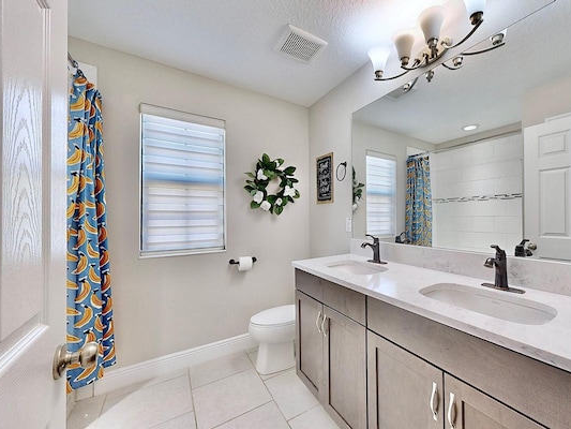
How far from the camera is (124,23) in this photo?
1604mm

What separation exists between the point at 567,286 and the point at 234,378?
6.68ft

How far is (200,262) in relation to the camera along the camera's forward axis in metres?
2.13

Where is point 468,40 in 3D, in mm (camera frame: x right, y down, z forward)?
(995, -940, 1260)

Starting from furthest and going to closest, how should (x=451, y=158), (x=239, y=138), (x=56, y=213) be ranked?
(x=239, y=138)
(x=451, y=158)
(x=56, y=213)

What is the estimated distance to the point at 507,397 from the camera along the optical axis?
0.66 m

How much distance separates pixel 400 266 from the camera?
1560 millimetres

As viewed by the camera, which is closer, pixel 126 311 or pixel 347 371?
pixel 347 371

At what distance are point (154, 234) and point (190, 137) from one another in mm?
826

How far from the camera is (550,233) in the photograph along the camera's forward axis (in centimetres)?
99

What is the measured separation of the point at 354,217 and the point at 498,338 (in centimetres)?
140

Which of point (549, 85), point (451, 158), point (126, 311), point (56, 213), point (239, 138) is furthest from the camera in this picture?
point (239, 138)

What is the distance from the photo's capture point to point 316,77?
2.09 meters

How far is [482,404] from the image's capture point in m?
0.71

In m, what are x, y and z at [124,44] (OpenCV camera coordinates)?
(-1.10, -1.17, 1.80)

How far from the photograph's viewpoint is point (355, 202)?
78.6 inches

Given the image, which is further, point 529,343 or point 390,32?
point 390,32

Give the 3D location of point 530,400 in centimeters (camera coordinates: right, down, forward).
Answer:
(66, 50, 61)

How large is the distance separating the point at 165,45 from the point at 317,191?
1.64 m

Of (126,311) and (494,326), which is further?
(126,311)

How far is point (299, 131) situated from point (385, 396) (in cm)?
228

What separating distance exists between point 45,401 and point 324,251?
6.71 feet

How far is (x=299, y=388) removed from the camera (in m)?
1.73
